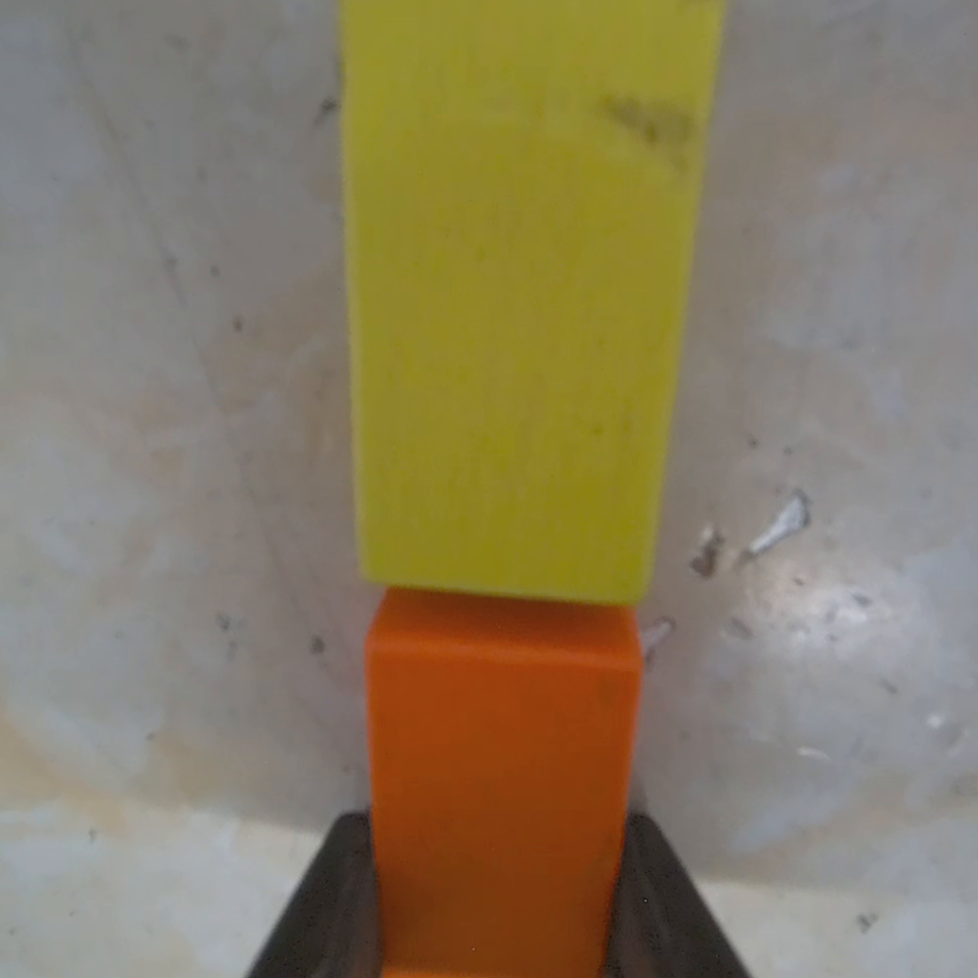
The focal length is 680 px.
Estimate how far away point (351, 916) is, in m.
0.072
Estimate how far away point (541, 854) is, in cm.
7.7
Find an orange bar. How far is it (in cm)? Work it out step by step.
Pixel: (500, 680)
Endpoints: (372, 804), (626, 804)
Apparent size = 626 − 372 = 254 px
Physical size ≈ 2.8 cm
Depth = focal length × physical size / apparent size = 680 × 2.8 / 254 = 7.5 cm
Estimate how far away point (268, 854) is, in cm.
9.8
